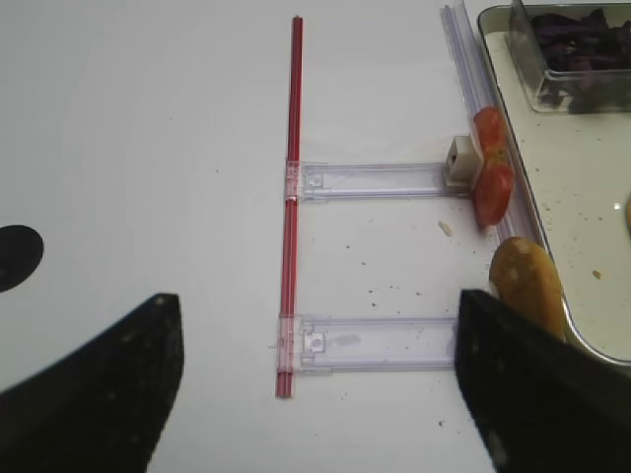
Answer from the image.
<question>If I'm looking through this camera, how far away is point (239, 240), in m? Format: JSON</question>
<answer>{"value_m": 0.378}</answer>
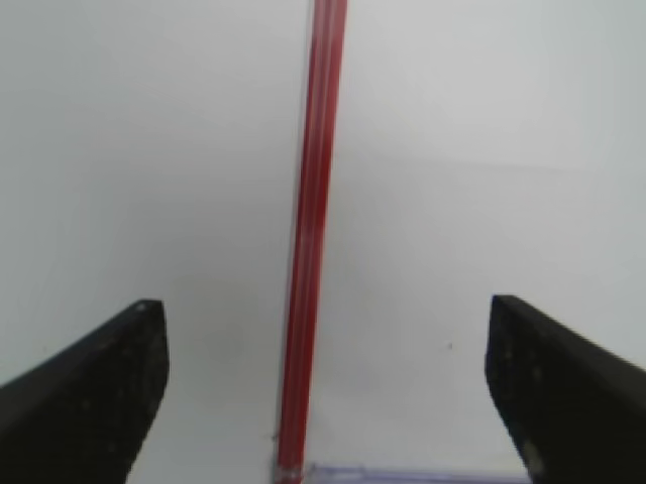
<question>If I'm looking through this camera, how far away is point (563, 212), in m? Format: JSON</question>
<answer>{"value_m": 0.178}</answer>
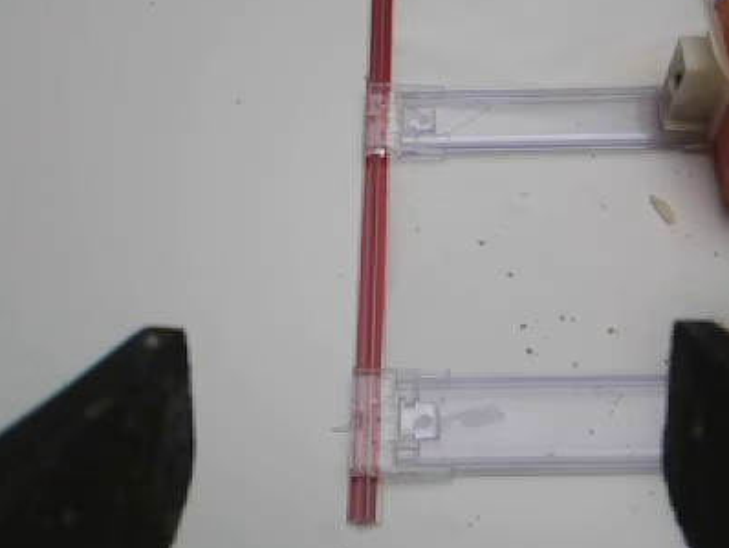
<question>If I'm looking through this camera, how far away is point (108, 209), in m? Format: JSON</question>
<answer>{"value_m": 0.394}</answer>
